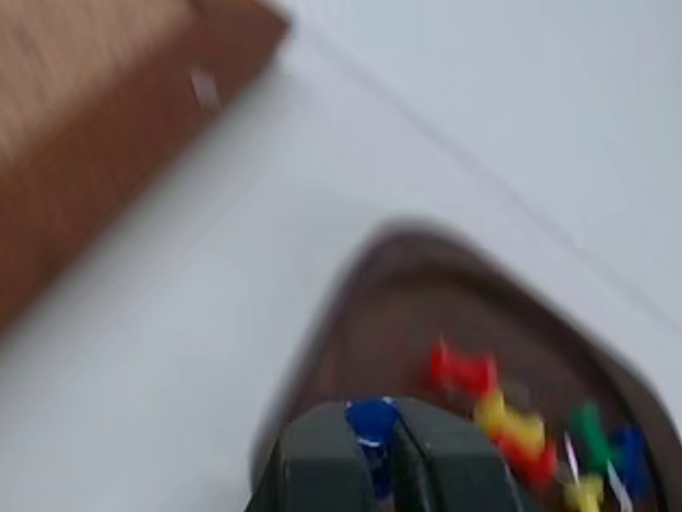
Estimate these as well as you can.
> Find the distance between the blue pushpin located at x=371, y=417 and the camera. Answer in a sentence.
Measured from the camera, the blue pushpin located at x=371, y=417 is 9.2 centimetres away.
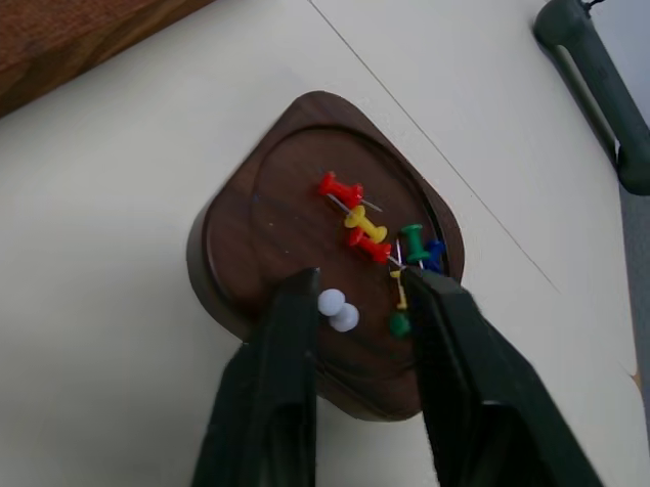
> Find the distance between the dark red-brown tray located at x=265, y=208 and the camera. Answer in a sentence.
Measured from the camera, the dark red-brown tray located at x=265, y=208 is 11.6 centimetres away.
